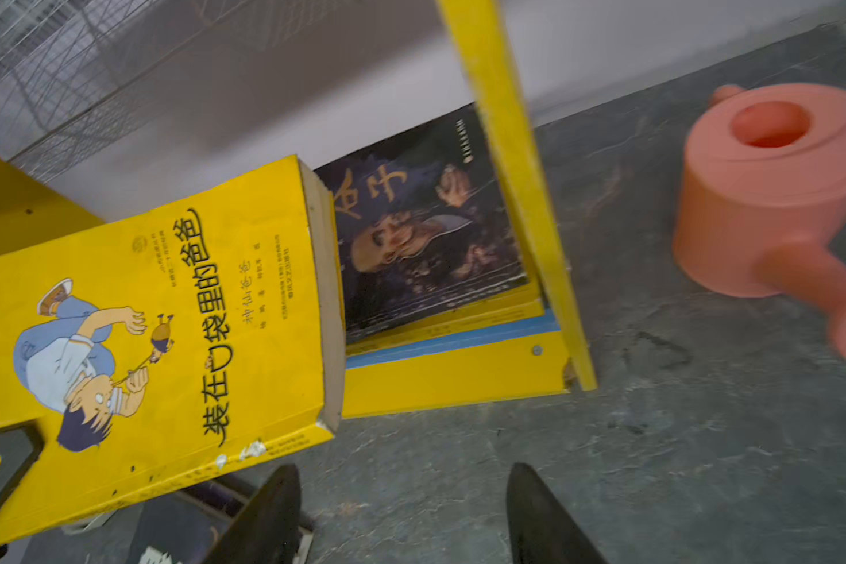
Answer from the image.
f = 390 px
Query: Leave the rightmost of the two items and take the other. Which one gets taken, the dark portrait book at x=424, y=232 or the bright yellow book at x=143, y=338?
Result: The bright yellow book
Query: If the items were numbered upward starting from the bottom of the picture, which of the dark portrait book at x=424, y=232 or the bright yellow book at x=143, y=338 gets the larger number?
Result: The dark portrait book
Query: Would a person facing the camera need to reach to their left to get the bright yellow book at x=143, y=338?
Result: No
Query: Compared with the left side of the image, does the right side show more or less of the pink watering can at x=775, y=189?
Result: More
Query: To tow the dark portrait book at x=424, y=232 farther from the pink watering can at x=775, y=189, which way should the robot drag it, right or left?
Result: Left
